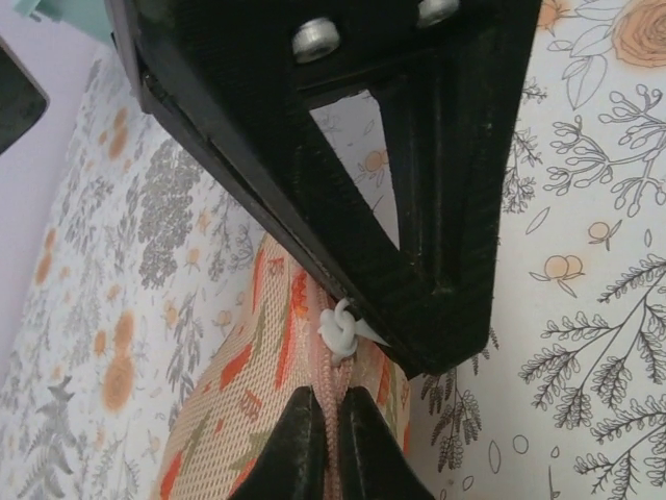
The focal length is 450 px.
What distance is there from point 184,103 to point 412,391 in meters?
0.168

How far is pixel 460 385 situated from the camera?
0.189m

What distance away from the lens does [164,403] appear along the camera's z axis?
12.12 inches

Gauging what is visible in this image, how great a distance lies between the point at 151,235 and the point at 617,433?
35.7 centimetres

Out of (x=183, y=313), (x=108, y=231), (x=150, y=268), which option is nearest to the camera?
(x=183, y=313)

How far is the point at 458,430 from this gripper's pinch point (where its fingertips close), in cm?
11.0

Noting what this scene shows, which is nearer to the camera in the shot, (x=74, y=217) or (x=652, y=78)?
(x=652, y=78)

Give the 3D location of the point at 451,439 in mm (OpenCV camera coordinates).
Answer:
(48, 77, 184)

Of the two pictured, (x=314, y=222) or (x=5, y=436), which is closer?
(x=314, y=222)

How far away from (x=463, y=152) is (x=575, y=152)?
0.133m

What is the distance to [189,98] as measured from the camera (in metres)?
0.065

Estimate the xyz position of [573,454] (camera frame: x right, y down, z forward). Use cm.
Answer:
(8.4, 7.1, 15.8)

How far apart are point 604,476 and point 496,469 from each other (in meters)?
0.035

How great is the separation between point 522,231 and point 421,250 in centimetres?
11.7

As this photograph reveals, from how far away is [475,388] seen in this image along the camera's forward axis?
0.185 m

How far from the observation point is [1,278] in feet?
1.735

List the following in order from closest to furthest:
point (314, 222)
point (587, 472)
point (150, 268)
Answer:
point (314, 222)
point (587, 472)
point (150, 268)

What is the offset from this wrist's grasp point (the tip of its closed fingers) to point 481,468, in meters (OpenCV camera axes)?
(0.058, 0.050, 0.079)

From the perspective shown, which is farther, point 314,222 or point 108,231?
point 108,231

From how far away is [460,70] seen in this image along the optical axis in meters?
0.082

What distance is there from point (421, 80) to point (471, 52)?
1.5 centimetres

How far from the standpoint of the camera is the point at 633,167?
174 millimetres

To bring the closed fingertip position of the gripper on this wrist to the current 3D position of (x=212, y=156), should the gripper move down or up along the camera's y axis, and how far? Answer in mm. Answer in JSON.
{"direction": "up", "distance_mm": 52}

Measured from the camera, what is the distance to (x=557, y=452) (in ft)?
0.528

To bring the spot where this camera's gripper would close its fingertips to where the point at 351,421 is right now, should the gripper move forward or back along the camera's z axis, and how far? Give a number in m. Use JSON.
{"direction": "back", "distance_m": 0.021}

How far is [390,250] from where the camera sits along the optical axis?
77 mm

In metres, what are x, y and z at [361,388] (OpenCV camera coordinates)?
(0.005, 0.026, 0.086)
